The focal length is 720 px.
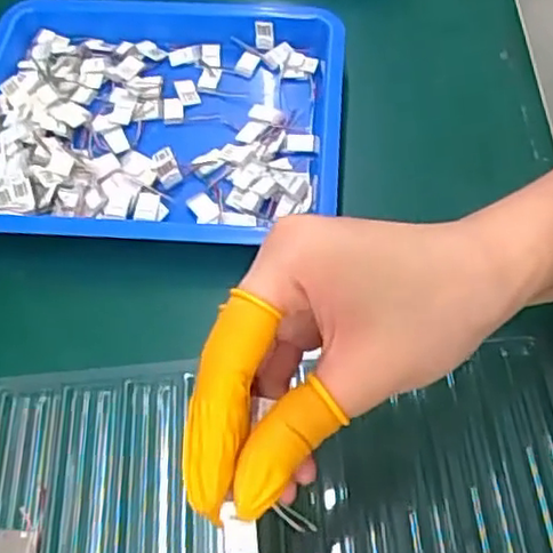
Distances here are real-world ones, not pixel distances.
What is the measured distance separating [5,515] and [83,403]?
54 mm

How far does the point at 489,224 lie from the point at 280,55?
0.239 meters

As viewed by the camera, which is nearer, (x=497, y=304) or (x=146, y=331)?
(x=497, y=304)

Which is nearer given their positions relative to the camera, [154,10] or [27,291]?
[27,291]

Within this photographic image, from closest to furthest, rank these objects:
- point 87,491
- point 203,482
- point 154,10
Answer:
point 203,482 → point 87,491 → point 154,10

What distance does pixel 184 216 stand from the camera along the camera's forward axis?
15.59 inches

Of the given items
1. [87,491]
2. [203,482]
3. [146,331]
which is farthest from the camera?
[146,331]

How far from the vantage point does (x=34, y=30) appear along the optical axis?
463 mm

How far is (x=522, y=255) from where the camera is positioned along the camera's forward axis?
0.791 ft

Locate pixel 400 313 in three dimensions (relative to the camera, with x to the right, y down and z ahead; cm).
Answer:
(3.9, 1.1, 22.7)

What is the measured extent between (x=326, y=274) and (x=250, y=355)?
33 millimetres

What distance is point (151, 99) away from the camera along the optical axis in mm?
431

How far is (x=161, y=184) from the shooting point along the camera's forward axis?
1.317ft

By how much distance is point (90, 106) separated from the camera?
43.8 centimetres

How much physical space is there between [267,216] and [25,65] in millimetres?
187

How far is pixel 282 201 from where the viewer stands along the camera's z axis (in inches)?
15.52

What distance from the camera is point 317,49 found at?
0.444m

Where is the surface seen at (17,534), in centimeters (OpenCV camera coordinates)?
(-10.8, 10.6, 32.6)

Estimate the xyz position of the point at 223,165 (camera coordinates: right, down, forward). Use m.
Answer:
(-0.030, -0.063, 0.407)

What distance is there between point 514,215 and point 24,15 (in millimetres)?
347

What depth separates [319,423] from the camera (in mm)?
233

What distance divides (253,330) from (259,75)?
264mm

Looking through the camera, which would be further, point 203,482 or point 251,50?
point 251,50
